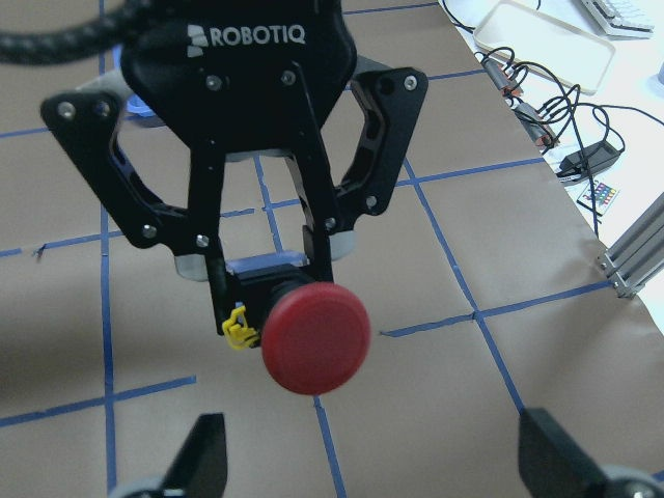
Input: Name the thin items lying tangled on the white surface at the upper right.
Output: black cables
Input: Could you estimate how far point (611, 40) is from the camera? Roughly is fine. Tell me briefly.
Output: It's about 111cm away.
Input: Check whether point (547, 366) lies at a greater depth than the point @ (314, 338).
Output: Yes.
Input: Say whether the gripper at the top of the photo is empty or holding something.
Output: holding something
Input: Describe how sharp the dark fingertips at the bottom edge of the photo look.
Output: blurry, out of focus
